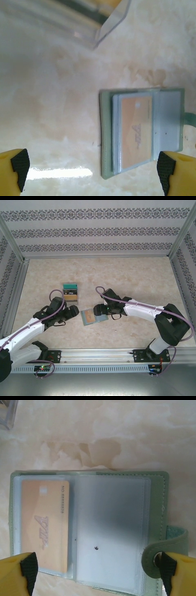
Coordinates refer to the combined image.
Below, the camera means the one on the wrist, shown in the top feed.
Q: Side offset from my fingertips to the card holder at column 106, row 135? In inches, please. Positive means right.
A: +0.6
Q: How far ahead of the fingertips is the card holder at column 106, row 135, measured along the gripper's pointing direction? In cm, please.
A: 8.1
